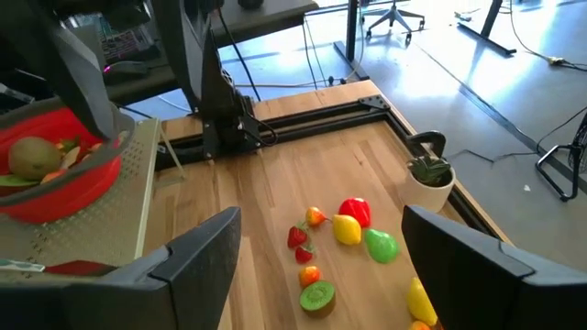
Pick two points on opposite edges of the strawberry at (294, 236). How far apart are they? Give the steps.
True span: about 3.6 cm
Edge pixels: (287, 240), (306, 230)
Apparent span = sqrt((306 - 287)^2 + (240 - 230)^2) = 21 px
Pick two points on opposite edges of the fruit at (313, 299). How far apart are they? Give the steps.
True span: about 4.8 cm
Edge pixels: (300, 299), (335, 299)
Apparent span = 335 - 300 = 35 px
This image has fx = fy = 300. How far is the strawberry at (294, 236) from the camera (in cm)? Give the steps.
Distance from the camera = focal length * true span / apparent span = 300 * 3.6 / 21 = 51.4 cm
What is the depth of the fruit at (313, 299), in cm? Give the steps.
Distance from the camera = focal length * true span / apparent span = 300 * 4.8 / 35 = 41.1 cm
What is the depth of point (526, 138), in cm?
187.2
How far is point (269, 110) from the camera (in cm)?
76.6
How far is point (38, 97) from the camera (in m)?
0.57
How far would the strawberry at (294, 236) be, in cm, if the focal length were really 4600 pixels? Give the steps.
Distance from the camera = focal length * true span / apparent span = 4600 * 3.6 / 21 = 788.6 cm
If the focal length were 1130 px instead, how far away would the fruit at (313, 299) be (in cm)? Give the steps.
Distance from the camera = focal length * true span / apparent span = 1130 * 4.8 / 35 = 155.0 cm
